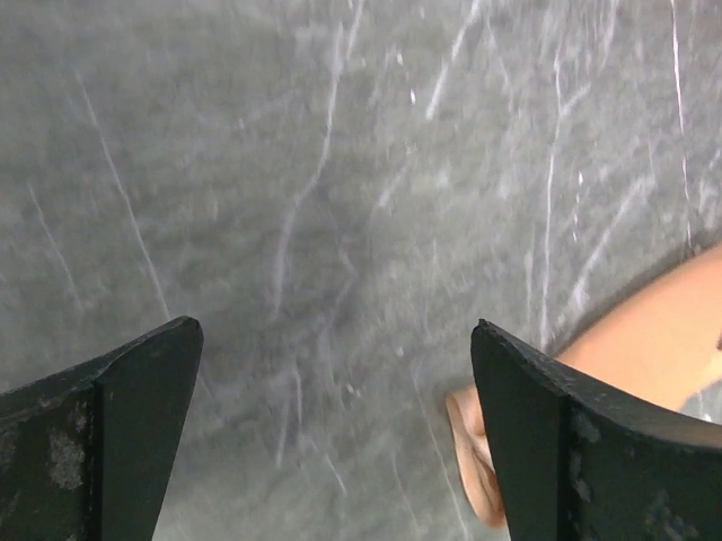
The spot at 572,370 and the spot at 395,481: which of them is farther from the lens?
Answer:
the spot at 395,481
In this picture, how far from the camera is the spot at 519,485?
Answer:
0.107 metres
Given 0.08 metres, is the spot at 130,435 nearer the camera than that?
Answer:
no
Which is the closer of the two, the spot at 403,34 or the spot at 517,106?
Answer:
the spot at 403,34
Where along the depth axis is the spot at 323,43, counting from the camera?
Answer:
0.178 metres
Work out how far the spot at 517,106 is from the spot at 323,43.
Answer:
0.101 metres
